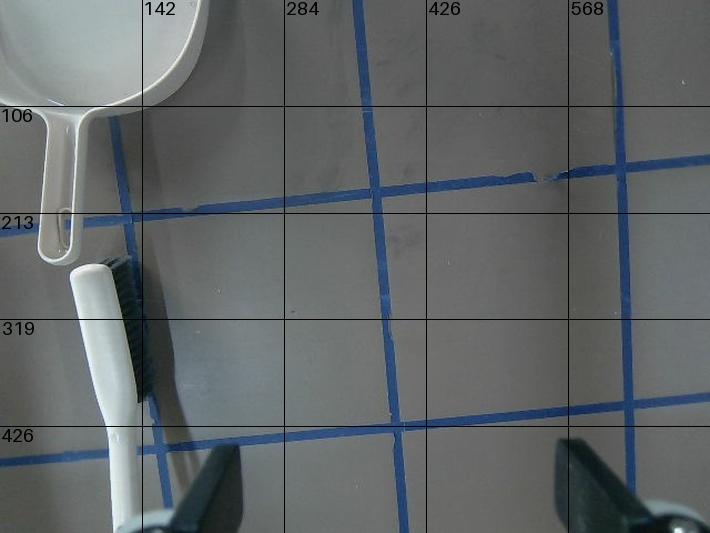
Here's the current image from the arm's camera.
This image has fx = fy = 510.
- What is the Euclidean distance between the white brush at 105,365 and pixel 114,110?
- ~0.228 meters
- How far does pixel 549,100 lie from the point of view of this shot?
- ~0.485 meters
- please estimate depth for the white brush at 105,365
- ~0.461 meters
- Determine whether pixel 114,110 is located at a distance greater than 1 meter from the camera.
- no
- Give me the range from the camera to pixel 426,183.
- ~0.495 meters
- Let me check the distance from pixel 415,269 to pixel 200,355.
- ~0.233 meters
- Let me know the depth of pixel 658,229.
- ~0.498 meters
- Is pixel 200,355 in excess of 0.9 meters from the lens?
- no
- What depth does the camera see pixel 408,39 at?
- ~0.479 meters
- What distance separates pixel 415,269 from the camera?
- ~0.505 meters
